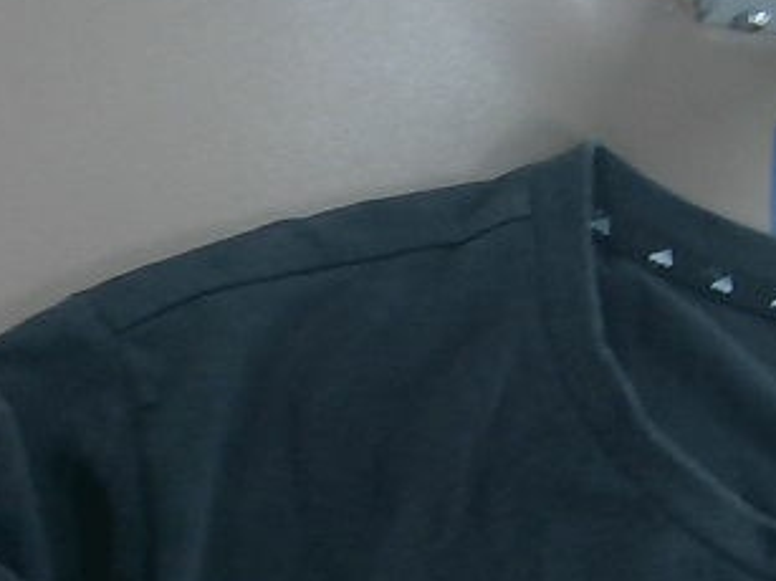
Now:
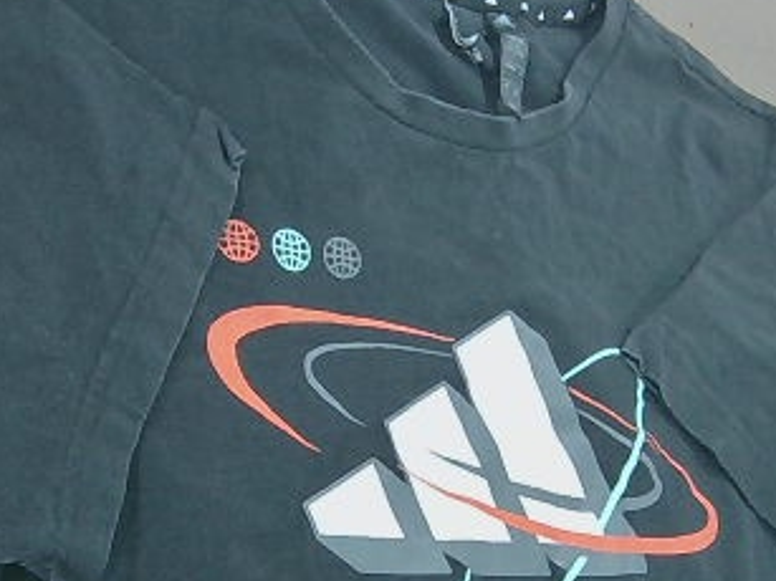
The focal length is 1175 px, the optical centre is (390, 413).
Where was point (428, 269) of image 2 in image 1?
out of view
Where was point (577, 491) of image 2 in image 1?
out of view
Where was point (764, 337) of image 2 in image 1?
out of view
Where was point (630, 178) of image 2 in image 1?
out of view
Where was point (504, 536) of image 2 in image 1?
out of view
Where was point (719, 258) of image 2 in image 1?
out of view
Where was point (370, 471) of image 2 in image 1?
out of view
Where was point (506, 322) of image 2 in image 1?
out of view
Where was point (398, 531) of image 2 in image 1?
out of view
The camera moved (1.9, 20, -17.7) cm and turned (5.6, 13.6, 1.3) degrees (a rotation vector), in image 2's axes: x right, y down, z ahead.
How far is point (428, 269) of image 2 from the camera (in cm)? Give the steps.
Same point in image 1: out of view, so can't triangulate
Depth by eye: about 49.8 cm
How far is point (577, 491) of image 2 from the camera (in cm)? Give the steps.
Same point in image 1: out of view, so can't triangulate
Depth by eye: about 51.1 cm
